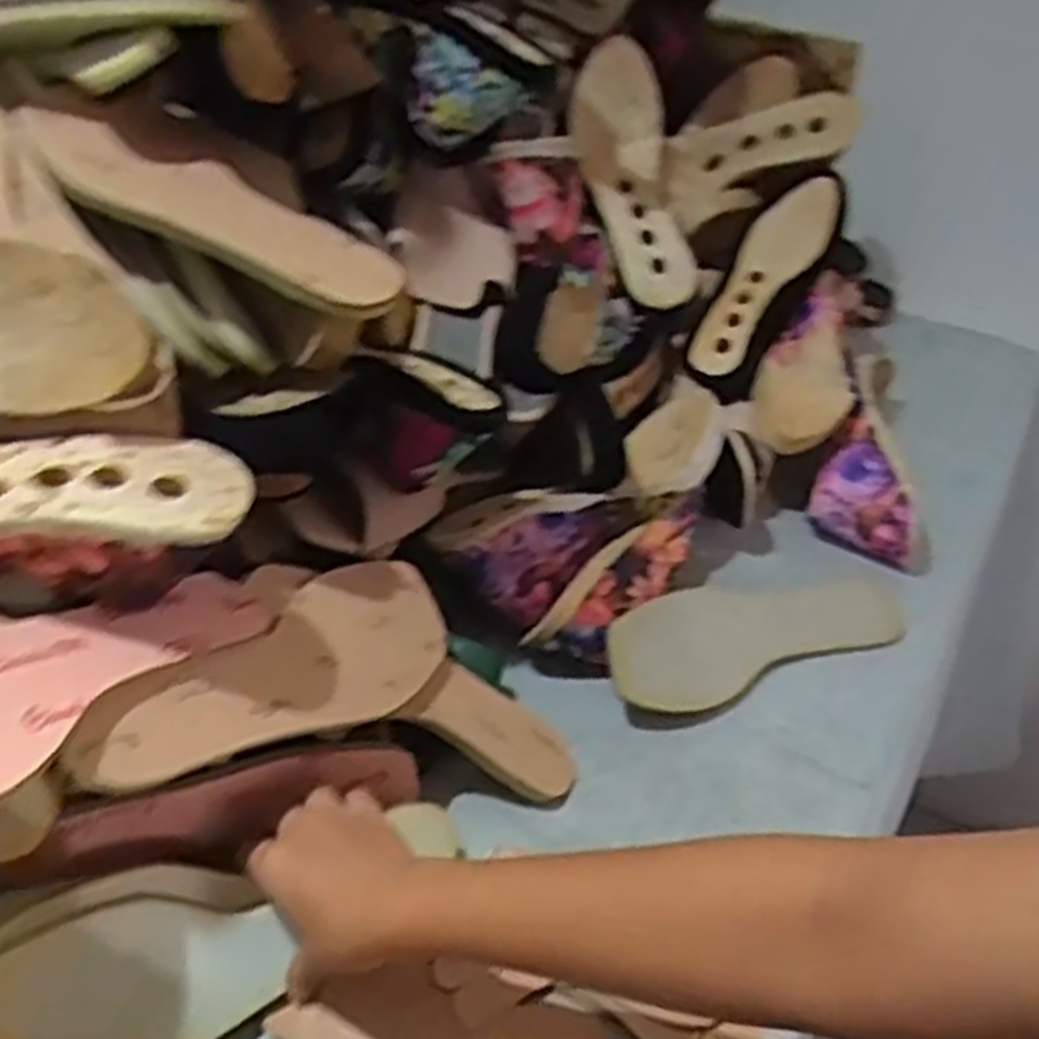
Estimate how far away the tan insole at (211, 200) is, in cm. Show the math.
Edges: (16, 115), (402, 287)
Actual span ≈ 22.2 cm
Span in the image = √((402 - 16)² + (287 - 115)²) = 423 px
Focal length ≈ 1070 px
Distance = focal length · actual span / span in the image = 1070 · 22.2 / 423 = 56.2 cm
